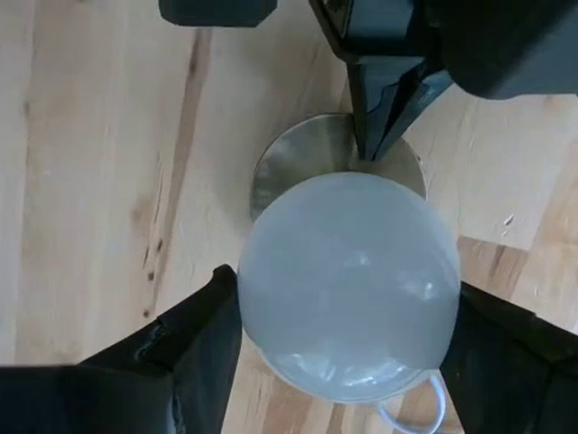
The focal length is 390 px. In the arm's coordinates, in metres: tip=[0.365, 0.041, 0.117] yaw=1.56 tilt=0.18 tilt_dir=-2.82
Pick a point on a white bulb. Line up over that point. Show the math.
White bulb: pixel (348, 269)
Where the gripper would land: (334, 286)
Gap right in the picture ≈ 0.002 m
Gap up in the picture ≈ 0.011 m
Picture right, in the arm's axes = (cos(yaw), sin(yaw)) = (cos(1.56), sin(1.56)) = (0.011, 1.000)
Picture up, in the arm's axes = (-sin(yaw), cos(yaw)) = (-1.000, 0.011)
Move = gap right × picture right + gap up × picture up = 0.002 × (0.011, 1.000) + 0.011 × (-1.000, 0.011) = (-0.011, 0.002) m
Target = tip + move = (0.365, 0.041) + (-0.011, 0.002) = (0.354, 0.043) m
Distance to move = √((-0.011)² + 0.002²) = 0.011 m
Lined up already (within 0.02 m)? 0.011 < 0.02, so yes
